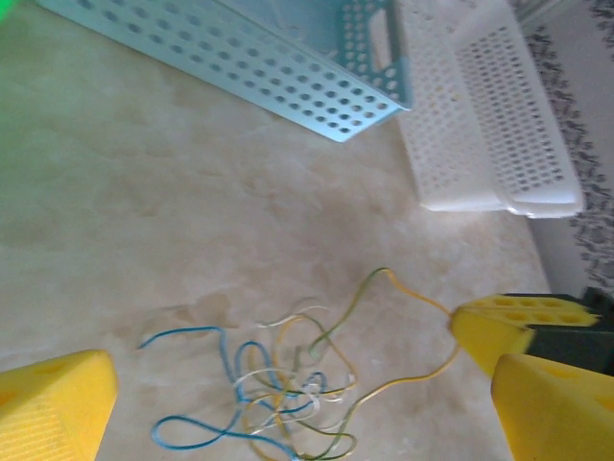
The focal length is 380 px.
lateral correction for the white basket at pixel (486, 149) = right
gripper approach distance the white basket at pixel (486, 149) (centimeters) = 28
